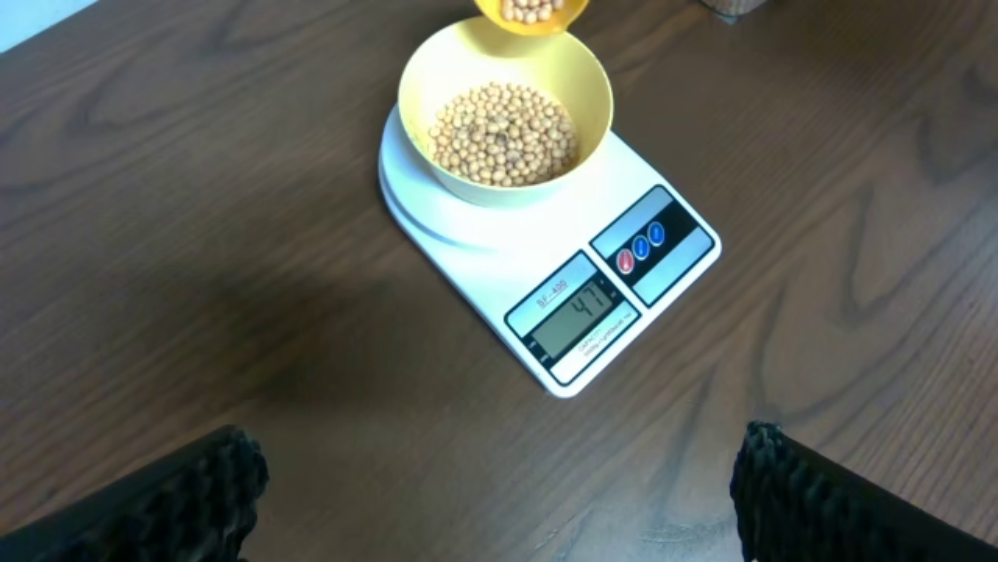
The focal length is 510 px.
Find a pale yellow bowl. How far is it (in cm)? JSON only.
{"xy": [473, 55], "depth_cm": 31.1}
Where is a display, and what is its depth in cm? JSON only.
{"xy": [573, 319], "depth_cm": 30.2}
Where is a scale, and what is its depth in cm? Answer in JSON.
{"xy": [569, 267], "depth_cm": 31.0}
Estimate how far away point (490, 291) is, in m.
0.303
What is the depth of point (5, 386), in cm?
29.5
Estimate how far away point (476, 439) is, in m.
0.293
